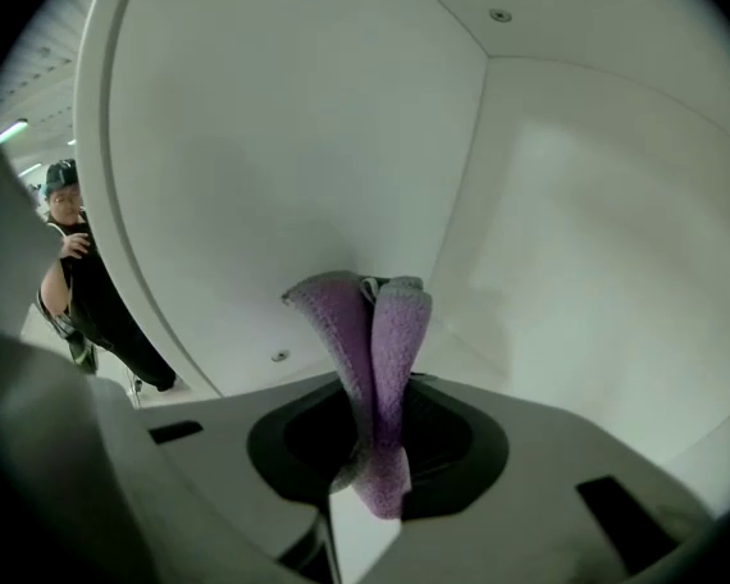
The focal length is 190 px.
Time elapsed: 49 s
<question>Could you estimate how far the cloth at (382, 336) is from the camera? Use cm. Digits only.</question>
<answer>8.5</answer>
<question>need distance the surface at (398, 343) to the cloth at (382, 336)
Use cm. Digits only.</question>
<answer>0.8</answer>
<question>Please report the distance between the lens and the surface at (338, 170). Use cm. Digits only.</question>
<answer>9.5</answer>
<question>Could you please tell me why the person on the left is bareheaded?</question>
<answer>They aren't; they're wearing a dark cap.</answer>
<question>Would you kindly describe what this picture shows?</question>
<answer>A wide-angle view shows a folded purple cloth with grey edges at a gripper inside a white enclosure, with a person in dark clothing visible outside on the left.</answer>
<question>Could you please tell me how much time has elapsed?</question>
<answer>49 seconds.</answer>
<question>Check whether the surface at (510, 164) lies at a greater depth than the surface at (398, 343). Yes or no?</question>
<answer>yes</answer>
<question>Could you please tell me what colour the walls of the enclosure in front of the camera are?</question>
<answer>The walls are white.</answer>
